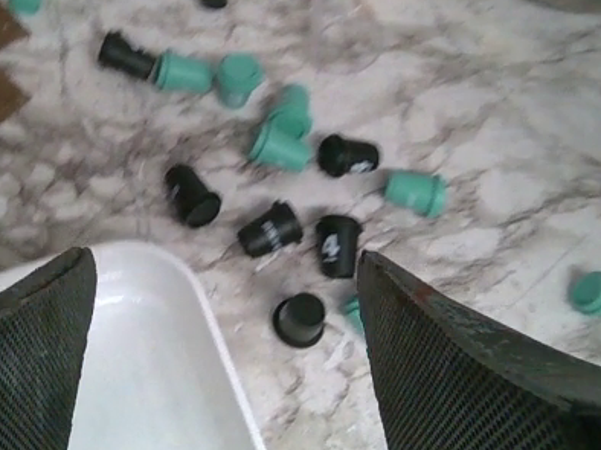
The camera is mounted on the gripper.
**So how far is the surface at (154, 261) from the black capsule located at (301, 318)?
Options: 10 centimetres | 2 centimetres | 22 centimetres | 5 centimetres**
10 centimetres

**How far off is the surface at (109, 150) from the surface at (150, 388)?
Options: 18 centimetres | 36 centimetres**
18 centimetres

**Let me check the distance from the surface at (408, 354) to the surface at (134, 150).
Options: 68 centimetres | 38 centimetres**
38 centimetres

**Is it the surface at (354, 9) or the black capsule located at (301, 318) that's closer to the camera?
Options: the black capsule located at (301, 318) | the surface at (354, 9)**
the black capsule located at (301, 318)

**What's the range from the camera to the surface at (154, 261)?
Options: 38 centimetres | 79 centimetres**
38 centimetres

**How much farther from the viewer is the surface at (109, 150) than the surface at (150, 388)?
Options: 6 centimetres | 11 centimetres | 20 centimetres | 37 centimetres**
6 centimetres

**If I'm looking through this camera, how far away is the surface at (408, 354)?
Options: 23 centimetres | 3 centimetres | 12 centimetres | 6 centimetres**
12 centimetres

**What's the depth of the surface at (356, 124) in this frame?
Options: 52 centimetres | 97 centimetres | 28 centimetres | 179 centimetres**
52 centimetres

